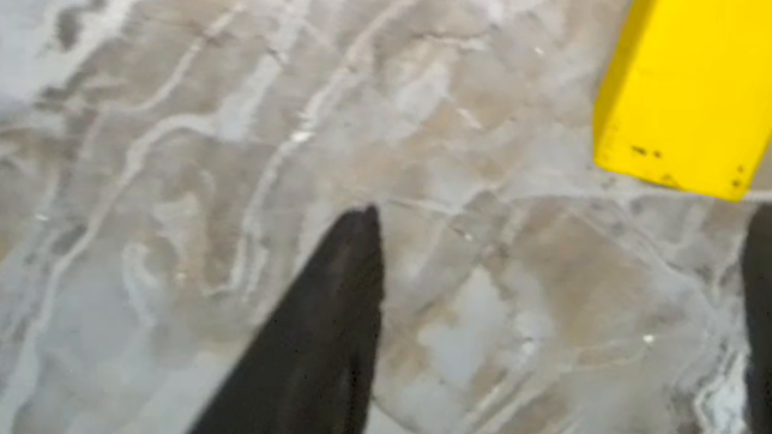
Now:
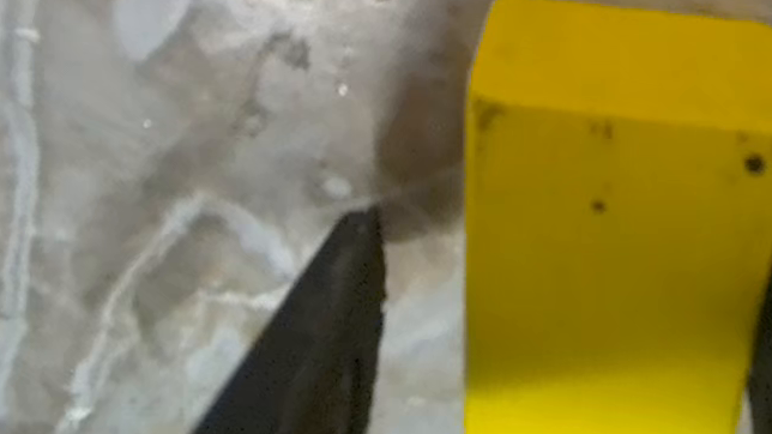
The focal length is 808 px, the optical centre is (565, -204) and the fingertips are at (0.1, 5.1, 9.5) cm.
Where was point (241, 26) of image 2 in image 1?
out of view
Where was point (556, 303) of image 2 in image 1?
[711, 13]
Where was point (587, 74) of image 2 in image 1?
out of view
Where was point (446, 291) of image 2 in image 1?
[601, 39]
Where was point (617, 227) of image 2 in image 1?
out of view
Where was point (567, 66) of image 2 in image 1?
out of view
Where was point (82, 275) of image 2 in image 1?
[344, 19]
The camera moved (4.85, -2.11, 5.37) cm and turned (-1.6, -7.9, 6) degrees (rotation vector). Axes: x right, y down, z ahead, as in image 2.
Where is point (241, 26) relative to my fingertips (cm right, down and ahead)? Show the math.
Same point in image 1: out of view, so can't triangulate
Depth ≈ 9.1 cm
Right of the camera ≈ -3.7 cm
Down from the camera ≈ 2.4 cm
Offset = (right, down, depth) − fingertips = (-3.7, 2.4, 9.1) − (0.1, 5.1, 9.5) = (-3.8, -2.7, -0.4) cm
Between the fingers? no
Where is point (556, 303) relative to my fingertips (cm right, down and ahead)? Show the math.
Same point in image 1: (711, 13)
Lens distortion: small
Corrected for the turn = (711, 13) rotated by (1.6, 7.9, -6) degrees = (850, -26)
Disparity in y = -26 − 303 = -329 px
Pixels from centre = -26 − (-204) = 178 px
Depth = (focal length × move down − pixels from centre × move ahead) / disparity = (808 × (-2.11) − 178 × 5.37) / (-329) = (-1704.88 − 955.86) / (-329) = -2660.74 / (-329) = 8.1 cm
Right of the camera ≈ -0.1 cm
Down from the camera ≈ 4.7 cm
Offset = (right, down, depth) − fingertips = (-0.1, 4.7, 8.1) − (0.1, 5.1, 9.5) = (-0.2, -0.4, -1.4) cm
Between the fingers? yes
